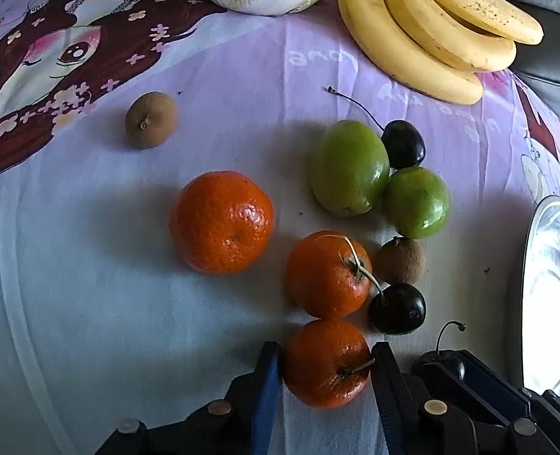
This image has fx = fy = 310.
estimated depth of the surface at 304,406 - 4.6 in.
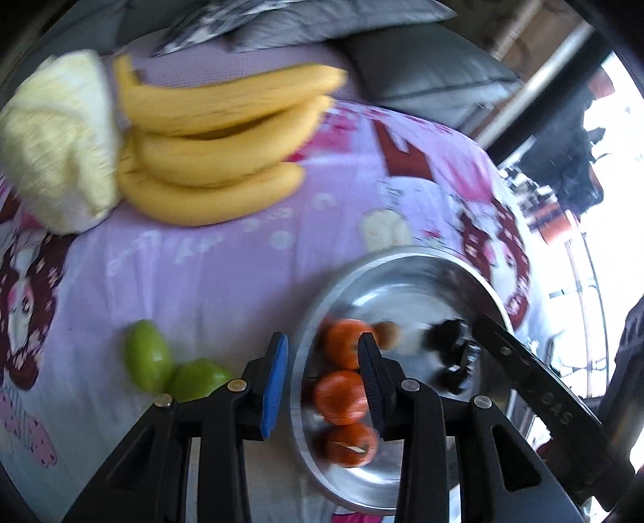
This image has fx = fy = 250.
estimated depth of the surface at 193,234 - 7.4 in.
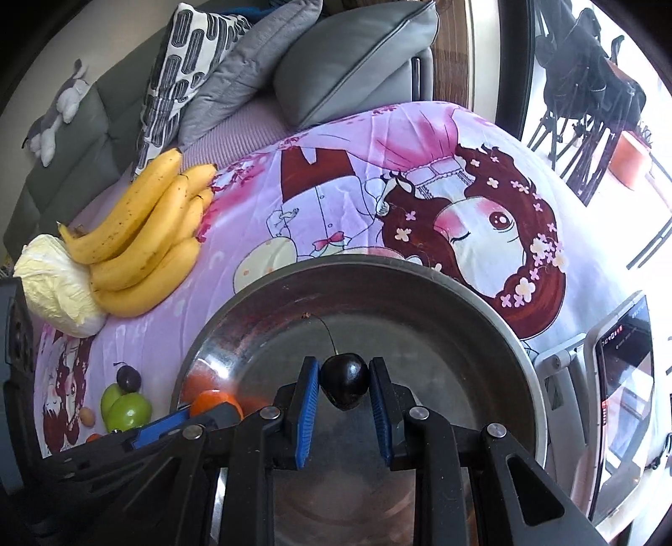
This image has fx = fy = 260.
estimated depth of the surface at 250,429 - 2.7 in.
